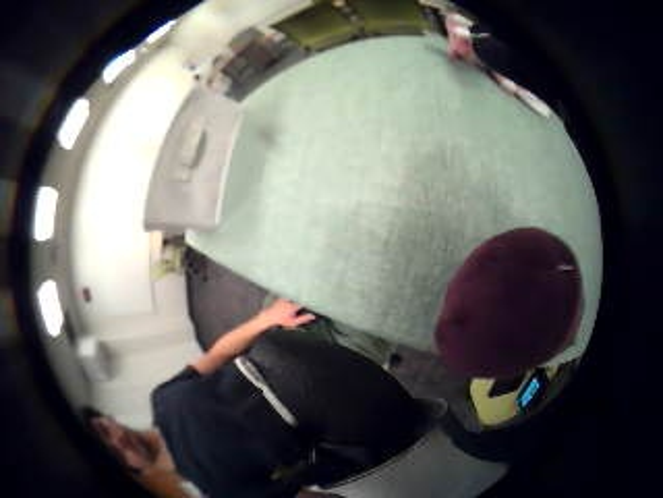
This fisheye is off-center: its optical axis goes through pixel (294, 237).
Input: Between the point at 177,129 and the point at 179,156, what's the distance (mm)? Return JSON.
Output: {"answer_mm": 59}
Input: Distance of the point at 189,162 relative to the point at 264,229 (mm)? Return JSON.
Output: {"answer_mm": 208}
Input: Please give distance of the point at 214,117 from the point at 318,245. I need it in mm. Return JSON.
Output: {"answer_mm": 359}
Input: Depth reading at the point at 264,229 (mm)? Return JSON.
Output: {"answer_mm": 224}
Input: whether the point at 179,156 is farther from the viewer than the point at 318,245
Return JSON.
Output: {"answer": true}
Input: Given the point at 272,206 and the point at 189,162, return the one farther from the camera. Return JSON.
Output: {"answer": "point at 189,162"}
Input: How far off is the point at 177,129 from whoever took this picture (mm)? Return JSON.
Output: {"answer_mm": 225}
